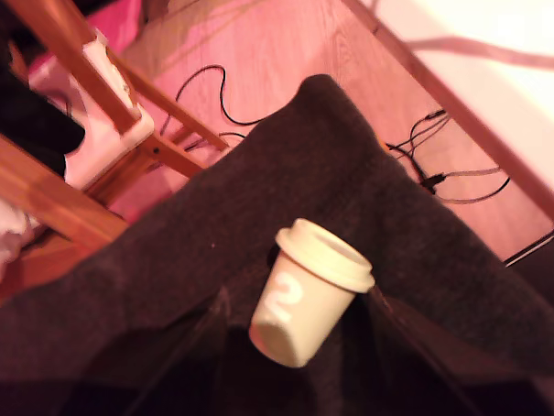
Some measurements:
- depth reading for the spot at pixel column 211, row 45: 1.411m
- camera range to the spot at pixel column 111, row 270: 0.202m
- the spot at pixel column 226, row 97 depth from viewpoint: 1.285m
